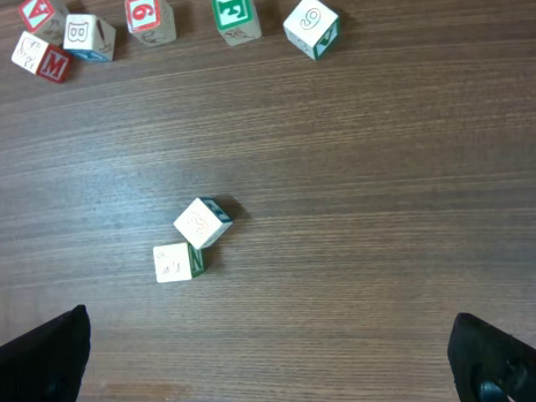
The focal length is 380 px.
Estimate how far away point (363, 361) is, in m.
0.296
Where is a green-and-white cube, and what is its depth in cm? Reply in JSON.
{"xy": [233, 6], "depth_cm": 29.1}
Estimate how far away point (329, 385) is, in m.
0.301
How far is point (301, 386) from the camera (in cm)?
30.5
